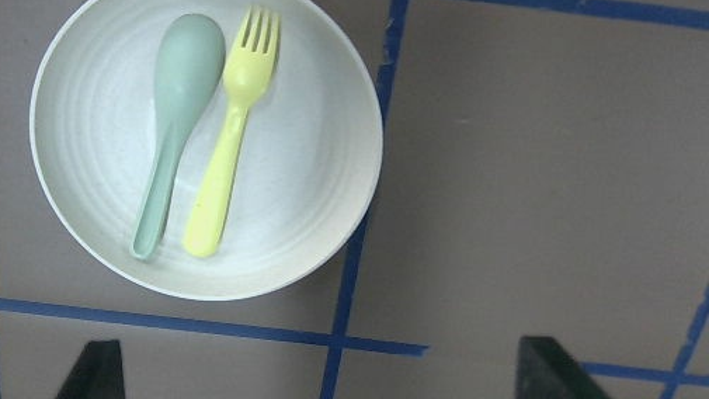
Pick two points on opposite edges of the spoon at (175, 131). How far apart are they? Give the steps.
True size ≈ 14.8 cm
Edge pixels: (151, 255), (199, 14)
Size in pixels = √((199 - 151)² + (255 - 14)²) = 246 px
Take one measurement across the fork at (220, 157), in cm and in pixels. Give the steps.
True size ≈ 15.5 cm
Edge pixels: (191, 253), (267, 9)
Size in pixels = √((267 - 191)² + (253 - 9)²) = 256 px
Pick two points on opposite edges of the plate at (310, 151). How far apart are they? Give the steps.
True size ≈ 19.7 cm
Edge pixels: (30, 132), (381, 132)
Size in pixels = 381 - 30 = 351 px
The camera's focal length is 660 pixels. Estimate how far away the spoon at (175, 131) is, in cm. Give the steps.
Distance = focal length · true size / size in pixels = 660 · 14.8 / 246 = 39.7 cm
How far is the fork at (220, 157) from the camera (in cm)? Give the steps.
Distance = focal length · true size / size in pixels = 660 · 15.5 / 256 = 40.0 cm
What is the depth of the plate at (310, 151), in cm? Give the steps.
Distance = focal length · true size / size in pixels = 660 · 19.7 / 351 = 37.0 cm
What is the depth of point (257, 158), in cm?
40.2
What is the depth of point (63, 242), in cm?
42.5
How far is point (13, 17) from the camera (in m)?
0.37
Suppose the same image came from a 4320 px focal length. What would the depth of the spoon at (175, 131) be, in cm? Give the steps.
Distance = focal length · true size / size in pixels = 4320 · 14.8 / 246 = 259.9 cm
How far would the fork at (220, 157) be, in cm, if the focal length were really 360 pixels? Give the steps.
Distance = focal length · true size / size in pixels = 360 · 15.5 / 256 = 21.8 cm
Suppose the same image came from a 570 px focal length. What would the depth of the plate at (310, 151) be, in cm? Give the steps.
Distance = focal length · true size / size in pixels = 570 · 19.7 / 351 = 32.0 cm
